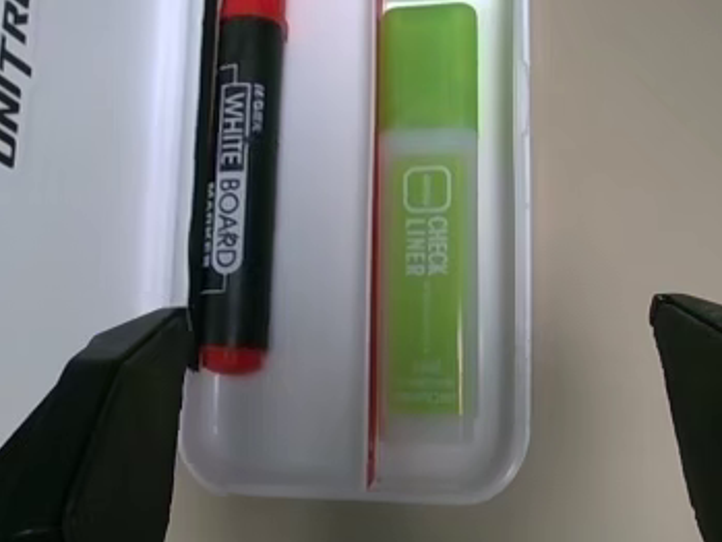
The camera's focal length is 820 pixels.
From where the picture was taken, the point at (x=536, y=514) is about 20cm away.
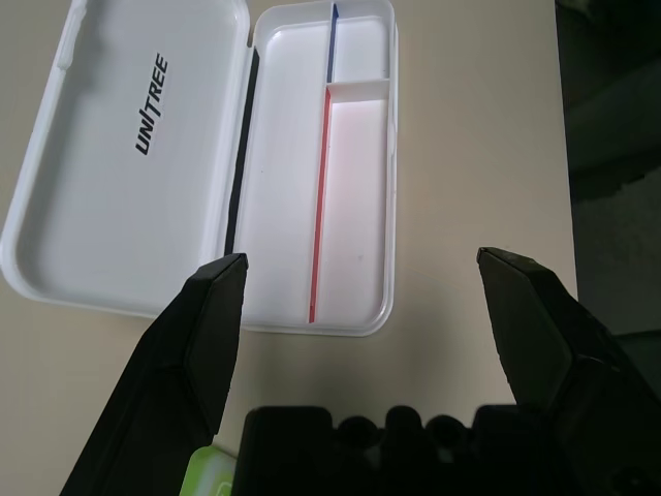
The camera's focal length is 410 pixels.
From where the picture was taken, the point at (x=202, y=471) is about 18cm away.
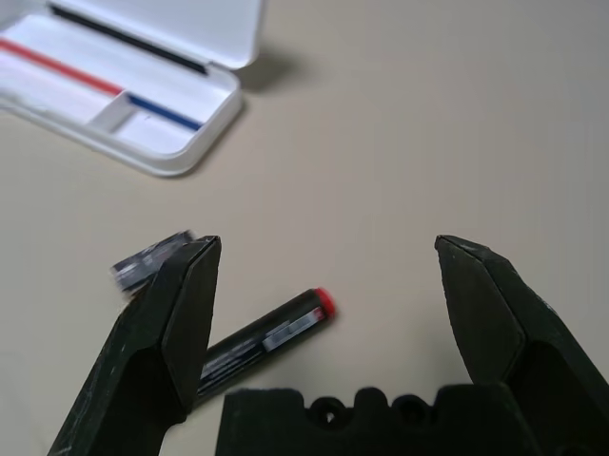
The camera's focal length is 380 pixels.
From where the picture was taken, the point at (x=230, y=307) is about 19cm away.
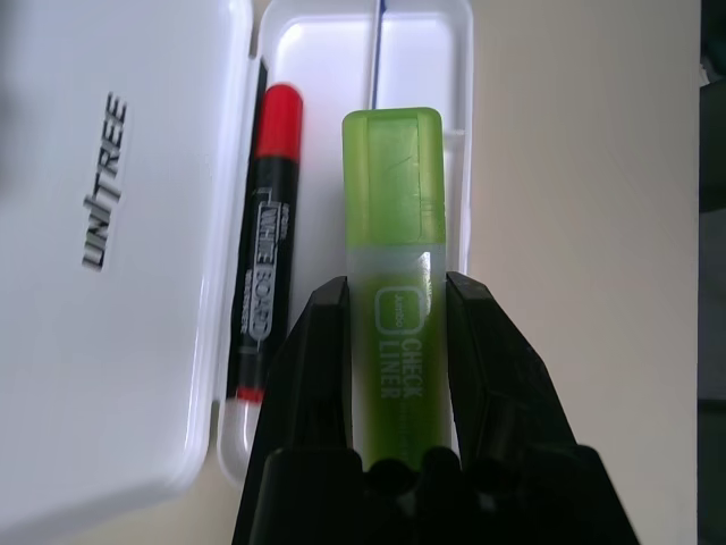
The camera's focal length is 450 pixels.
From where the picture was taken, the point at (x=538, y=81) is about 18cm away.
